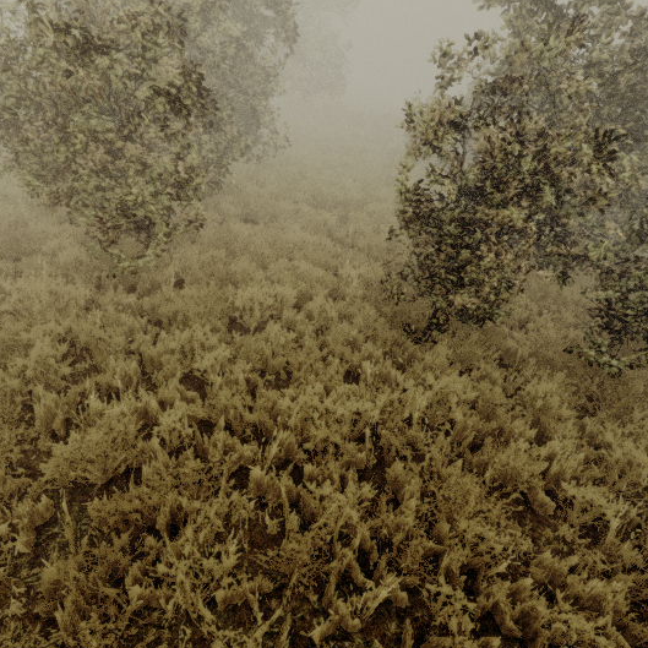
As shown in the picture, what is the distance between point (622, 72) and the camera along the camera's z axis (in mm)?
4801

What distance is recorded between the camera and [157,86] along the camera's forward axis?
3462 millimetres

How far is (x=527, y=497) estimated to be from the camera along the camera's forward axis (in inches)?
168

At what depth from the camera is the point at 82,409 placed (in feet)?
13.7

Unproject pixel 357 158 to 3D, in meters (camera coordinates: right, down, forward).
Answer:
(1.43, -7.33, 16.98)

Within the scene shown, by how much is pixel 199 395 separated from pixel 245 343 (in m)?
0.84

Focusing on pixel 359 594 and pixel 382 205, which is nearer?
pixel 359 594

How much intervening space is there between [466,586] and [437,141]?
4.12 meters

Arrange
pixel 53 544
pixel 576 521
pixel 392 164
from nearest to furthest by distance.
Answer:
pixel 53 544 < pixel 576 521 < pixel 392 164

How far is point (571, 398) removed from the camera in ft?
17.7

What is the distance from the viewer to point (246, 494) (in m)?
3.73

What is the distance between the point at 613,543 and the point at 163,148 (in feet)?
28.2

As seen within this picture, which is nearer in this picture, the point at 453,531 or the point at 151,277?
the point at 453,531

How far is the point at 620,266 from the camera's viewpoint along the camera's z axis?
562cm

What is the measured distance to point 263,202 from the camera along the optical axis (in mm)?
9284

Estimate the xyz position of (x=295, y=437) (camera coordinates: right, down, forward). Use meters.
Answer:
(-0.30, 1.15, 4.05)

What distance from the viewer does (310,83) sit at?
24193 mm

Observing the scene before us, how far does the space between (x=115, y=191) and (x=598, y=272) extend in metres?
7.01

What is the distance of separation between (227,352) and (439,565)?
2.95m

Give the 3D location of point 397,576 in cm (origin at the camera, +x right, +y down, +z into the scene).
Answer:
(58, 203, 333)

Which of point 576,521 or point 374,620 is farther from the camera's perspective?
point 576,521

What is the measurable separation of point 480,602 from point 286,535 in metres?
1.54

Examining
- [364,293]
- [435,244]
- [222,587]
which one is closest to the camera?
[222,587]
